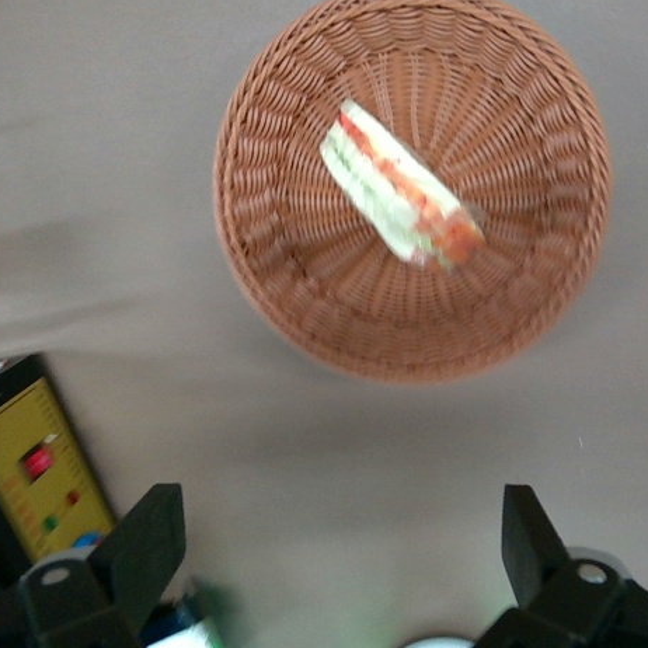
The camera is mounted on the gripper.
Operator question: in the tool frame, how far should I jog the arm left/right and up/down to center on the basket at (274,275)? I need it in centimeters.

left 8.0, up 4.0

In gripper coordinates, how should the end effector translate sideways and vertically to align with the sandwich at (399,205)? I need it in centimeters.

right 2.0, up 9.2

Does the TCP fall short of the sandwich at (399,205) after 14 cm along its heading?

Yes

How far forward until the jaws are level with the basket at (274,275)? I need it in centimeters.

29.5

